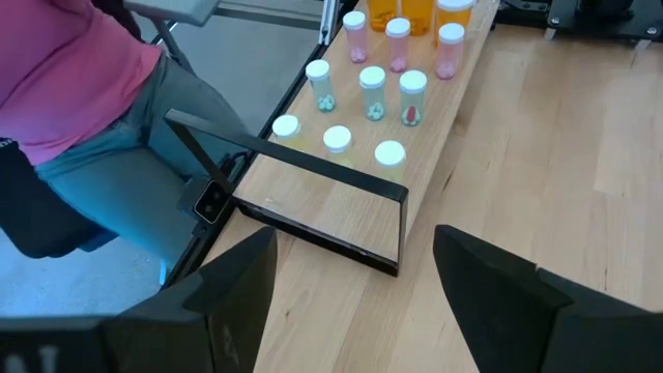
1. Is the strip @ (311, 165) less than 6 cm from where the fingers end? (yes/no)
No
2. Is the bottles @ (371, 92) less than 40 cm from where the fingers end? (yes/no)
Yes
